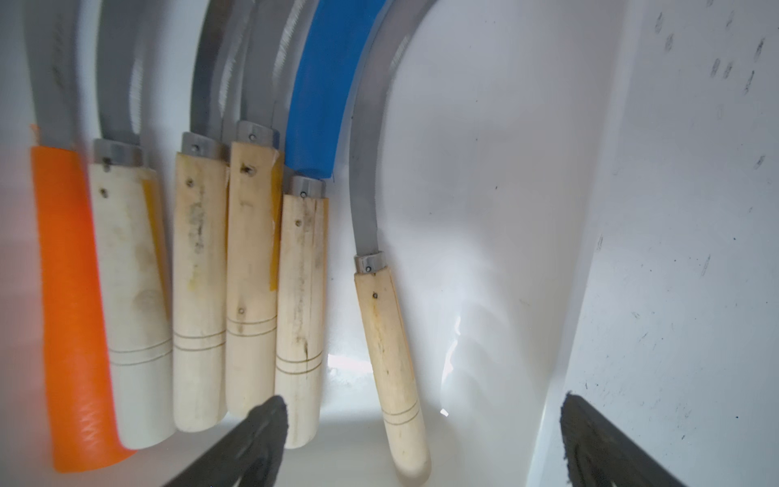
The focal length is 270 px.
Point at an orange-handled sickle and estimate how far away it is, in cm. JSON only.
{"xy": [87, 447], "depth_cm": 13.4}
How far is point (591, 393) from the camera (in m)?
0.214
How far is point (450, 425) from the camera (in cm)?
18.6
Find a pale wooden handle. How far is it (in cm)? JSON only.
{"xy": [304, 214], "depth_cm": 13.6}
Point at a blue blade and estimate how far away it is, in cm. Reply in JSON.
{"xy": [342, 24], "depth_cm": 12.7}
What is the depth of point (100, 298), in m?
0.129
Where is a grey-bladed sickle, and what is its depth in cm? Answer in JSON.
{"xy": [369, 108], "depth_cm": 14.5}
